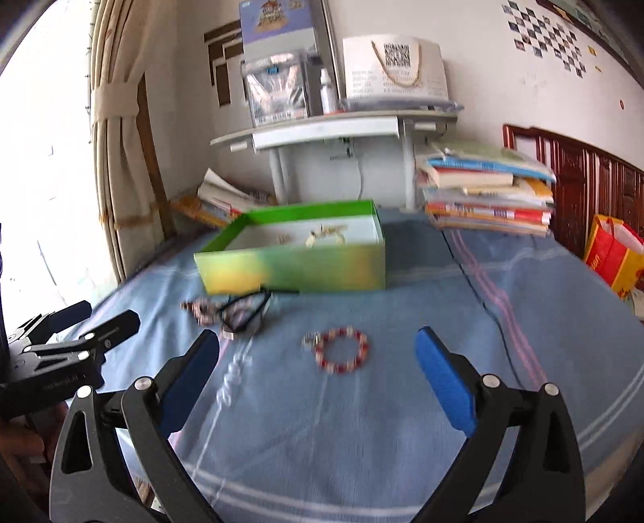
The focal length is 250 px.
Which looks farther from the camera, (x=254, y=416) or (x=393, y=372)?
(x=393, y=372)

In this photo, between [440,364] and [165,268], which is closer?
[440,364]

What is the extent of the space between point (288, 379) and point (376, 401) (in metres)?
0.088

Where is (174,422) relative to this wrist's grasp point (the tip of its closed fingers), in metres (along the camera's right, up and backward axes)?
(-0.050, -0.018, 0.069)

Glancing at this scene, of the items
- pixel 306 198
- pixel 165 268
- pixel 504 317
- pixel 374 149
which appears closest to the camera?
pixel 504 317

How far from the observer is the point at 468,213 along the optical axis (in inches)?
17.17

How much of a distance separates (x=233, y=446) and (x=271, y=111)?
585 mm

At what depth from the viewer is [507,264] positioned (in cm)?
32.3

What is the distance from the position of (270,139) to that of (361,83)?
0.268 metres

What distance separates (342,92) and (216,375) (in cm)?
59.6

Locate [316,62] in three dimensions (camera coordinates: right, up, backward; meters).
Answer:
(-0.005, 0.502, -0.478)

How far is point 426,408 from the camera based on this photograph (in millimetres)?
170

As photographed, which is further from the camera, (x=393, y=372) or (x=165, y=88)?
(x=165, y=88)

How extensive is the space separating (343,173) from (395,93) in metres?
0.280

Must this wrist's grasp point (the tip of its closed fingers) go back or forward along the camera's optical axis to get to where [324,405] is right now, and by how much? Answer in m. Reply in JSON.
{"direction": "forward", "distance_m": 0.063}

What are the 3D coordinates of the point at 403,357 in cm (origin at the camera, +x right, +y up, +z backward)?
(8.6, -9.7, -22.7)

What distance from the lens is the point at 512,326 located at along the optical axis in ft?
0.716

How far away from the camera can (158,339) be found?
0.936ft

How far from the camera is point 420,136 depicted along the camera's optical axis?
52.1cm

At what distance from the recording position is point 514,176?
0.374 m

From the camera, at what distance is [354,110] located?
1.281 feet

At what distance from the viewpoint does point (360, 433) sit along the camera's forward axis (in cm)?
16.3

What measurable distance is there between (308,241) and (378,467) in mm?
322

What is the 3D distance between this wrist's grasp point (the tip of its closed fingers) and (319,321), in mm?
169

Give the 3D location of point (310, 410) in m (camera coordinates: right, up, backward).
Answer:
(-0.007, -0.131, -0.189)

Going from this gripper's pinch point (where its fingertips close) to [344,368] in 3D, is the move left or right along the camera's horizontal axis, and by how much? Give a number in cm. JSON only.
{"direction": "right", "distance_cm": 2.4}

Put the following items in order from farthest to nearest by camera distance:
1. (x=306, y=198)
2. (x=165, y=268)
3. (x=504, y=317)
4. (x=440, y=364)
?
(x=306, y=198) > (x=165, y=268) > (x=504, y=317) > (x=440, y=364)
